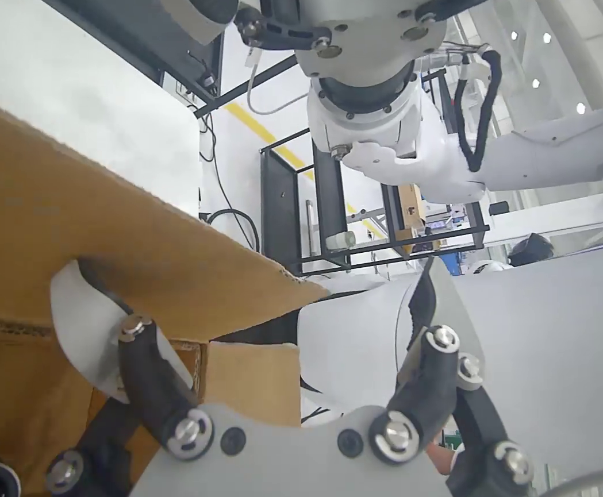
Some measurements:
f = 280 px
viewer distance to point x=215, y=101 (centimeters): 83
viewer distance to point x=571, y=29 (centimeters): 298
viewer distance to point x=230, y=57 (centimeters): 169
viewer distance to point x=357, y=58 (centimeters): 13
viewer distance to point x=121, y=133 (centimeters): 36
